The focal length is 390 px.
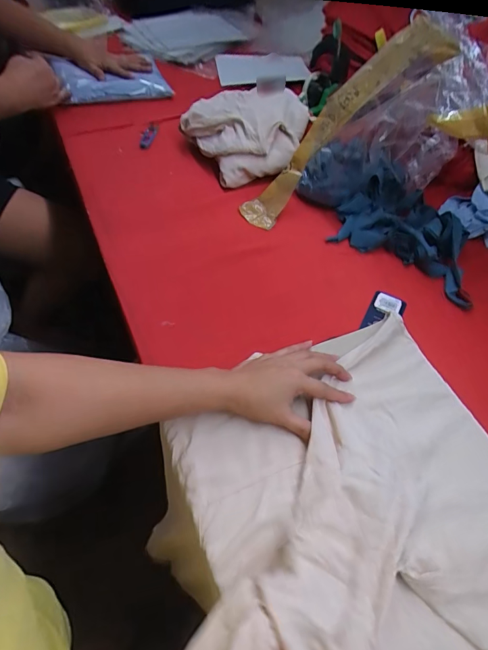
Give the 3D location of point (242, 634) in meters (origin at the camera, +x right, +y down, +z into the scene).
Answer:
(-0.001, 0.222, 0.278)

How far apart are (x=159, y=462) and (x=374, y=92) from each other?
3.190 ft

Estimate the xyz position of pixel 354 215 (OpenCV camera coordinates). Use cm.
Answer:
(18.7, -18.5, 65.4)

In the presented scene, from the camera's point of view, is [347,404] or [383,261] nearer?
[347,404]

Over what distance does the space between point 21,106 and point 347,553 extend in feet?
2.968

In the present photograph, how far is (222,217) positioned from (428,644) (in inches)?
24.03

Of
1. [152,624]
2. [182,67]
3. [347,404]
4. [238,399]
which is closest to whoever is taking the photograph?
[238,399]

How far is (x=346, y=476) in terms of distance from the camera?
0.389 m

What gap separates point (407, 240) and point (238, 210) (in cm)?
28.4

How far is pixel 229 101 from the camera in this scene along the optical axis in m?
0.737

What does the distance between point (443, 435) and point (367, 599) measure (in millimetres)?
198

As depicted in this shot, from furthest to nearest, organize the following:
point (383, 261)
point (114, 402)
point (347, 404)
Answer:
point (383, 261)
point (347, 404)
point (114, 402)

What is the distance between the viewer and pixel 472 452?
428 mm

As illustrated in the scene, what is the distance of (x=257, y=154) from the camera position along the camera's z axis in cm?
69.0

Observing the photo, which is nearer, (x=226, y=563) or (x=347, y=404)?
(x=226, y=563)

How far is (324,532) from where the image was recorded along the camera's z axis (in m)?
0.354

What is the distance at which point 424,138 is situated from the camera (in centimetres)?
67.3

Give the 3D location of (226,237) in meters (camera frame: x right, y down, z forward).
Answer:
(-0.028, -0.143, 0.633)

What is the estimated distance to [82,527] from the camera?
0.959 metres

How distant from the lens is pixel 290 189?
0.660 m

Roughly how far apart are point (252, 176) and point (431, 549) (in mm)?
622

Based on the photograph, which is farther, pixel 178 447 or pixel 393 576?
pixel 178 447

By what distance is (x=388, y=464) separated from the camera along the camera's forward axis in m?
0.407
